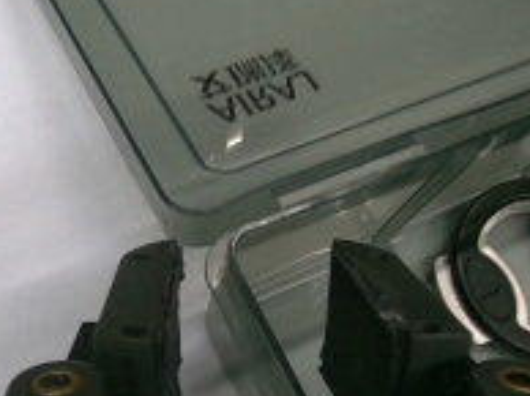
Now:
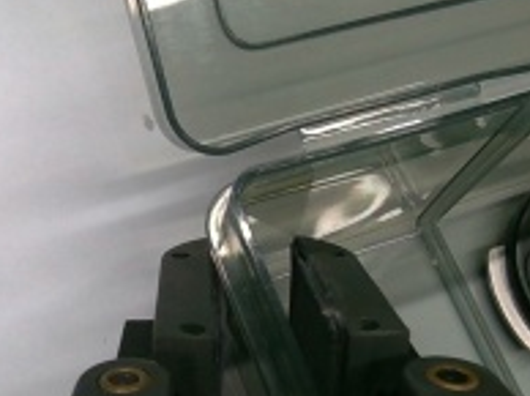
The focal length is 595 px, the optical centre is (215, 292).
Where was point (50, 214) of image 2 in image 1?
[55, 259]
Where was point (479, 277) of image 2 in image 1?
[429, 283]
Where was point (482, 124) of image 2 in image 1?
[422, 169]
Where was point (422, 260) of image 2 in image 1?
hidden
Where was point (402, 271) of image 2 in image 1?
hidden
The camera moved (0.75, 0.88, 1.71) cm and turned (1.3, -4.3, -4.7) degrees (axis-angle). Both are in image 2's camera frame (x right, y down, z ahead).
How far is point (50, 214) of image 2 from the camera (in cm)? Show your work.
Same point in image 1: (55, 259)
Lens distortion: small
With the camera's turn undone = (55, 259) rotated by (-1.3, 4.3, 4.7) degrees = (105, 262)
Disparity in x = 105 - 50 = 55 px
Pixels from centre = 105 - 215 = -110 px
Depth = (focal length * move right - pixels from centre * move ahead) / disparity = (595 * 0.75 - (-110) * 1.71) / 55 = (446.25 - (-188.1)) / 55 = 634.35 / 55 = 11.5 cm
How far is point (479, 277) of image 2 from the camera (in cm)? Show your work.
Same point in image 1: (429, 283)
Lens distortion: small
With the camera's turn undone = (429, 283) rotated by (-1.3, 4.3, 4.7) degrees = (480, 316)
Disparity in y = 316 - 277 = 39 px
Pixels from centre = 316 - 292 = 24 px
Depth = (focal length * move down - pixels from centre * move ahead) / disparity = (595 * 0.88 - 24 * 1.71) / 39 = (523.6 - 41.04) / 39 = 482.56 / 39 = 12.4 cm
